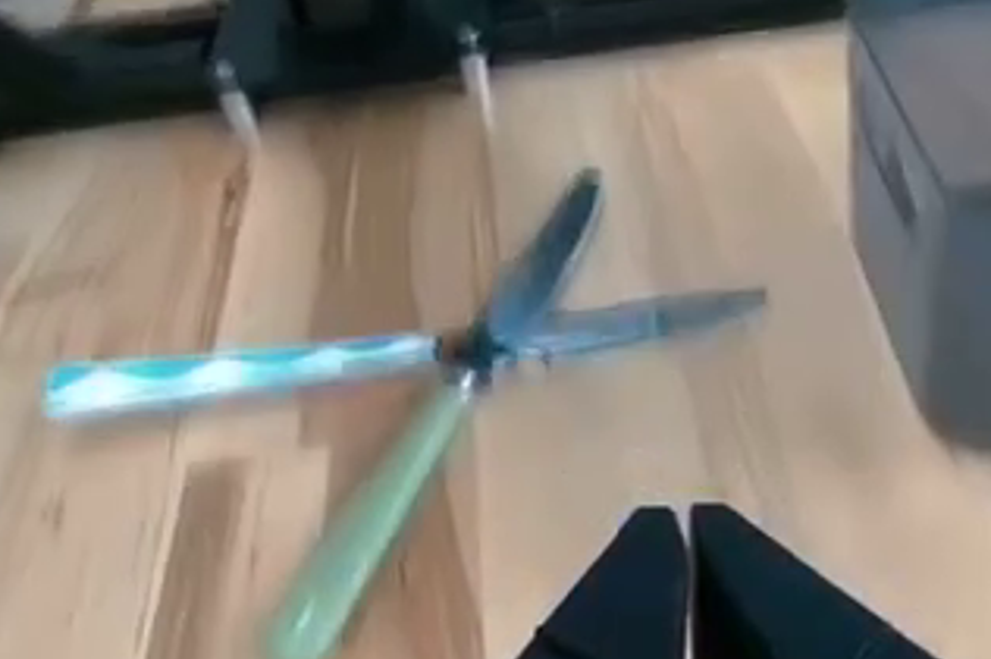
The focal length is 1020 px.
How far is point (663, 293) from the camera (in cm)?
34.4
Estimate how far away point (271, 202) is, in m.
0.407
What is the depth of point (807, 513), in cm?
27.4
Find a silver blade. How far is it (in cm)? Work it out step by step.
Pixel: (647, 321)
Opposite edges: (514, 343), (759, 305)
Apparent size = √((759 - 514)² + (343 - 305)²) = 248 px
True size ≈ 8.1 cm
Distance = focal length × true size / apparent size = 1020 × 8.1 / 248 = 33.3 cm
